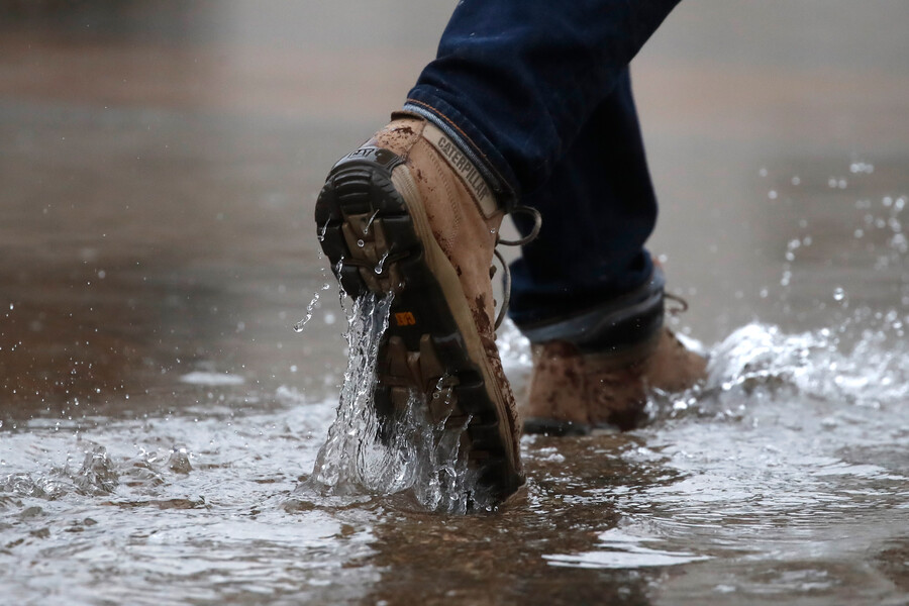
[request] Guess how far the denim cuff at pixel (609, 320) is from the lens.
[reply] Around 1.81 m.
[request] The work boot at pixel (430, 281): less than 0.9 m from camera? Return a boolean.
[reply] False
[request] Check whether the distance from the camera to the spot at (523, 147) is below 0.73 m. Return a boolean.
[reply] False
[request] Depth comparison between the spot at (585, 427) and the spot at (473, 249): which is farther?
[reply] The spot at (585, 427).
[request] The spot at (456, 426): less than 0.6 m from camera? Return a boolean.
[reply] False
